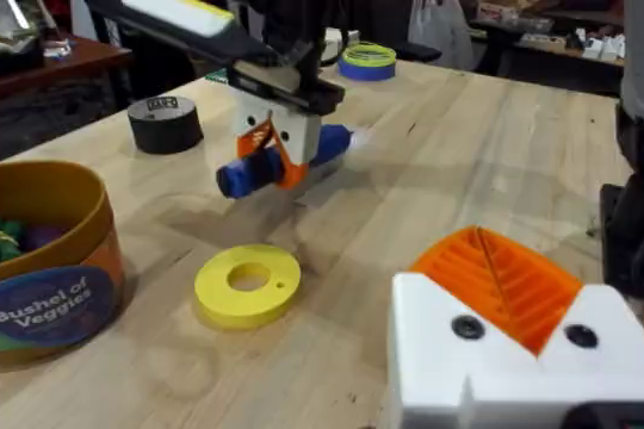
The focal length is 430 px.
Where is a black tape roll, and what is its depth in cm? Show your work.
Pixel: (161, 122)
Edge pixels: (133, 133), (196, 116)
Span in pixels = √((196 - 133)² + (133 - 116)²) = 65 px
Real span ≈ 8.1 cm
Distance = focal length × real span / span in pixels = 430 × 8.1 / 65 = 53.6 cm
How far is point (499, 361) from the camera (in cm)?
10.4
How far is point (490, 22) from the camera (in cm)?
172.8
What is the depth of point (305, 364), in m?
0.326
